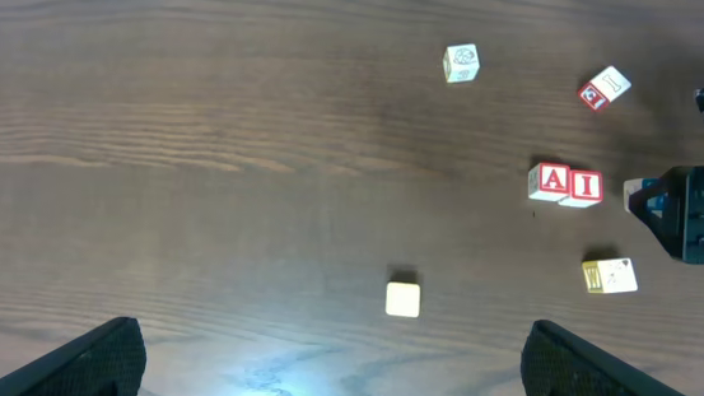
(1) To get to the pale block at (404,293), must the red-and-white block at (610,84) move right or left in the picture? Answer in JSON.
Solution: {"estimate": "left"}
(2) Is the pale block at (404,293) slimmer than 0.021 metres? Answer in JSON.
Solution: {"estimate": false}
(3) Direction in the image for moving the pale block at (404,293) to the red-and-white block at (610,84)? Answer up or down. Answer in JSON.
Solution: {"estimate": "up"}
